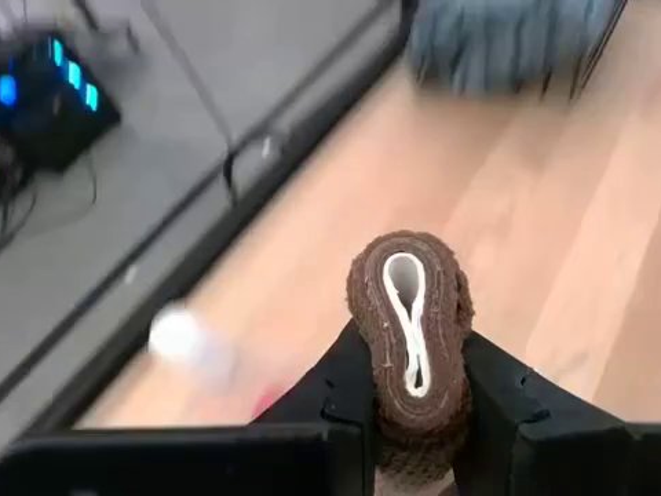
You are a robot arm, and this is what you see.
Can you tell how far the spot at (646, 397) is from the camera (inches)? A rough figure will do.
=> 10 in
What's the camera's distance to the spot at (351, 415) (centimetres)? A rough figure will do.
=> 6 cm
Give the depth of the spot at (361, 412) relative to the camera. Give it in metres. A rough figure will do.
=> 0.06 m
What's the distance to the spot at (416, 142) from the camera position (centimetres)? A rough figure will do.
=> 42 cm
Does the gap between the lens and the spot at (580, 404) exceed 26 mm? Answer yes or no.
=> yes
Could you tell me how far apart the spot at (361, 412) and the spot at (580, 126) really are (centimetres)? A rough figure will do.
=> 41 cm
